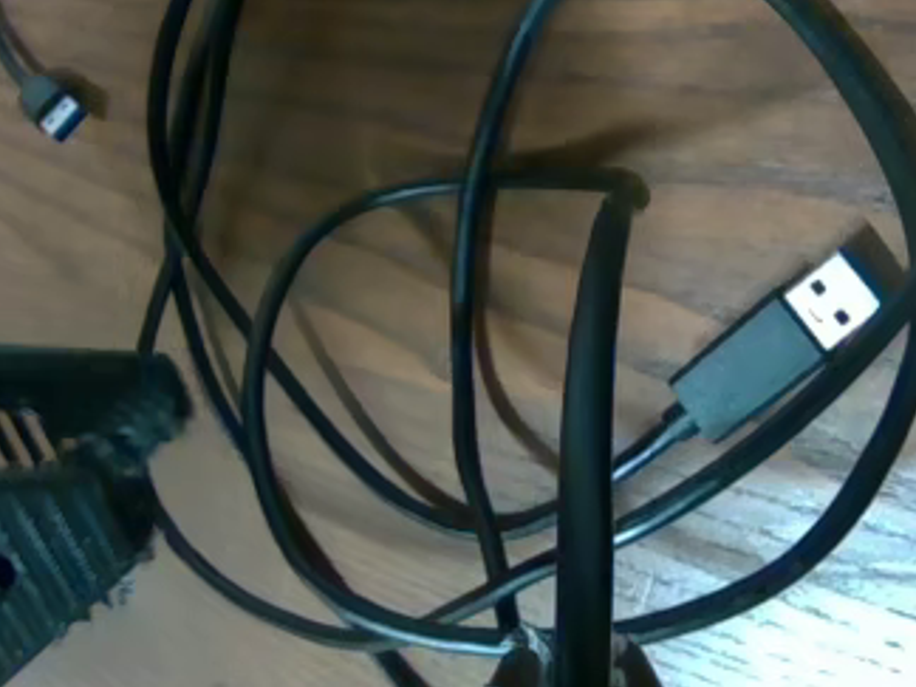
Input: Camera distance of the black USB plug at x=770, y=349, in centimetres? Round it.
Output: I'd say 16cm.
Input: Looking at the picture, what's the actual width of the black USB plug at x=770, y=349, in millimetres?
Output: It measures about 14mm.
